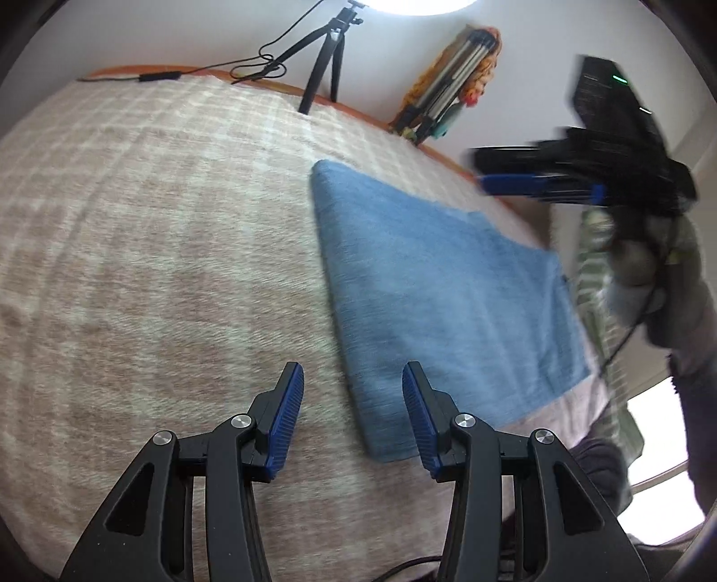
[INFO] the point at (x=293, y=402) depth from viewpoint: 9.8 centimetres
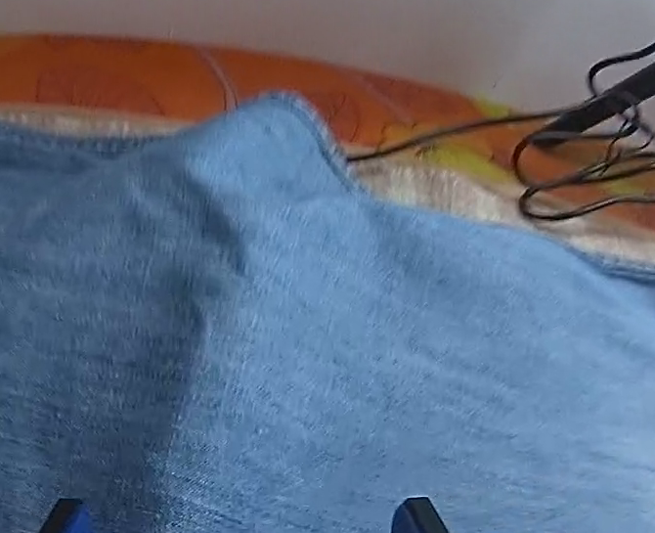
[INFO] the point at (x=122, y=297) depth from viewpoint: 15.1 centimetres
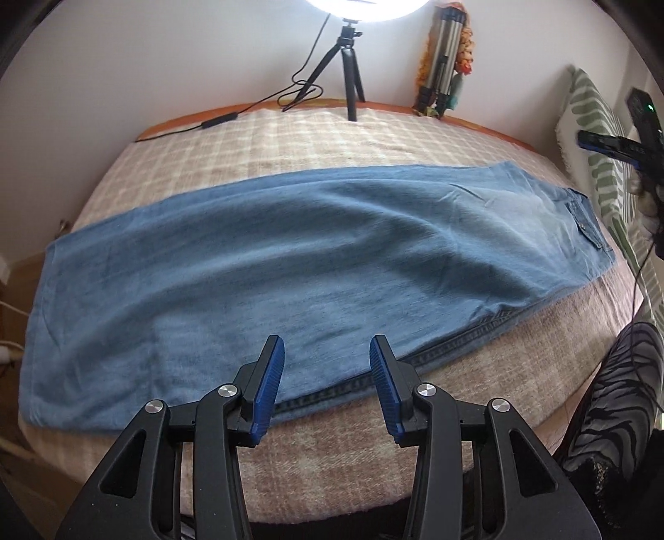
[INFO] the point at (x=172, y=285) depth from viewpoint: 17.4 centimetres
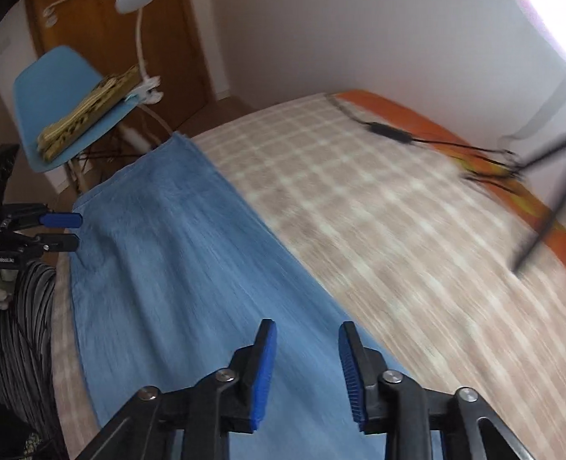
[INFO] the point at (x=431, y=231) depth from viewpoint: 22.1 centimetres
